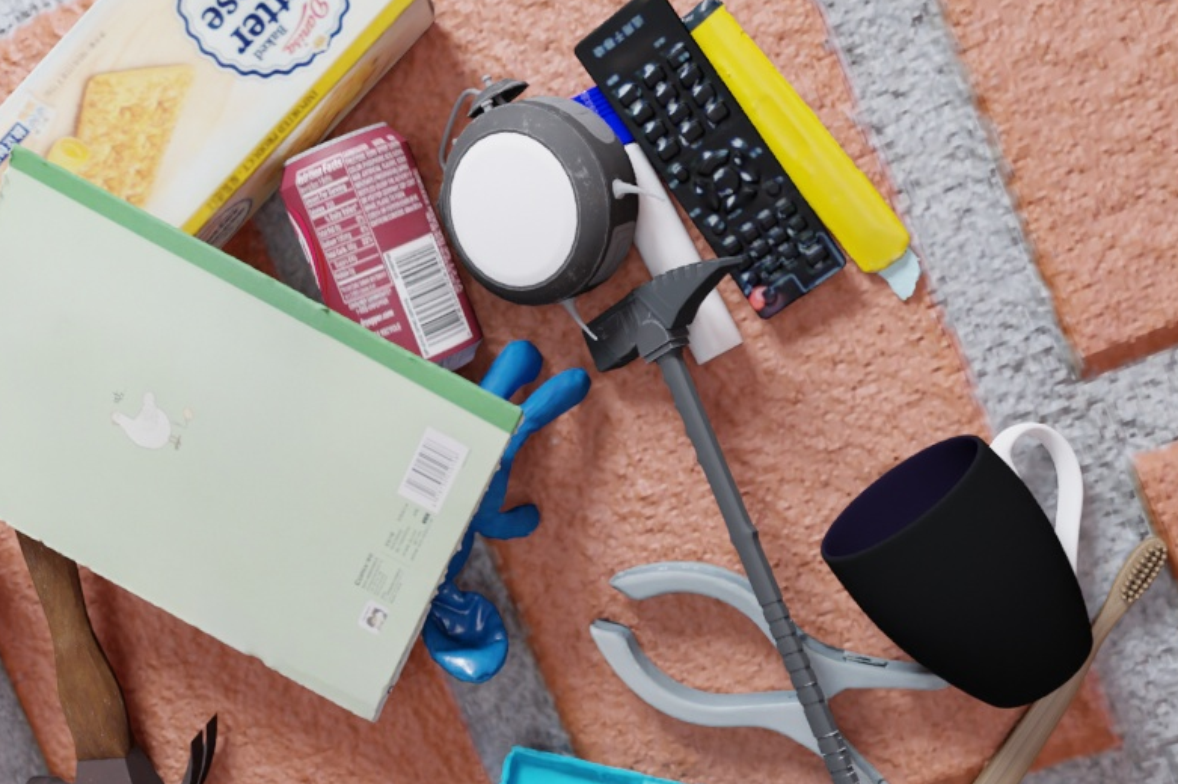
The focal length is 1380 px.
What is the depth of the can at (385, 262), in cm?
64.2
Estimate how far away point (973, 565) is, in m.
0.555
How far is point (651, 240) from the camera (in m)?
0.623
